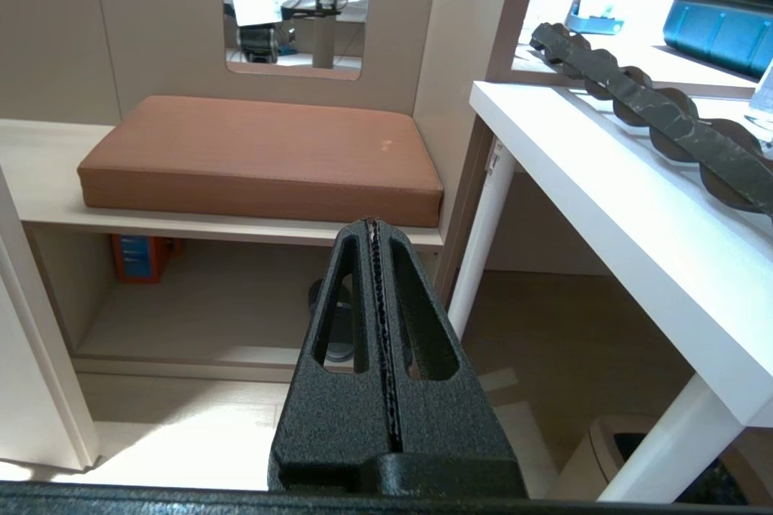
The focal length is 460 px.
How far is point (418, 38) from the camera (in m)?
1.082
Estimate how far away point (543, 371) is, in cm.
115.8
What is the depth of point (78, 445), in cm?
83.6
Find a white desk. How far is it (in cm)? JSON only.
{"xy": [617, 207], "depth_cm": 37.1}
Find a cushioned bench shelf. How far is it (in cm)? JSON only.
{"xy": [259, 153], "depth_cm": 90.3}
